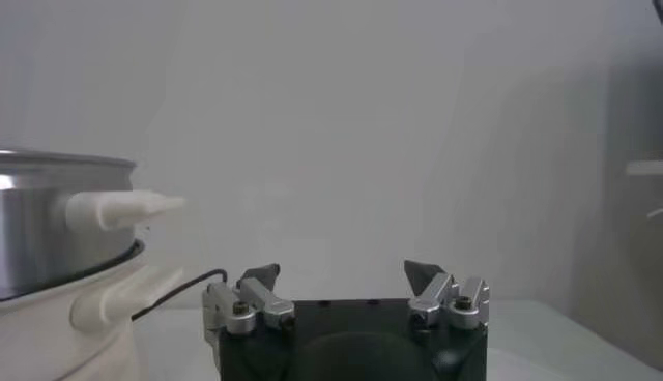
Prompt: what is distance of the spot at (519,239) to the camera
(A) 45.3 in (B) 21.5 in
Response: (B)

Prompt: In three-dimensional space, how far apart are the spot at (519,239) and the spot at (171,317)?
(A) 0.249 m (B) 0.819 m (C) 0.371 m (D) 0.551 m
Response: (D)

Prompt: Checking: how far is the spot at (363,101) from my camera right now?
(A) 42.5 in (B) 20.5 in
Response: (B)

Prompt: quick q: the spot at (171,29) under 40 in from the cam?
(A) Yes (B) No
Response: (A)

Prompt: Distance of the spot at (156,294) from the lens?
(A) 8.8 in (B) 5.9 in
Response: (A)

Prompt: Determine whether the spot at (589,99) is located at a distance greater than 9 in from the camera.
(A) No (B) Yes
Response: (B)

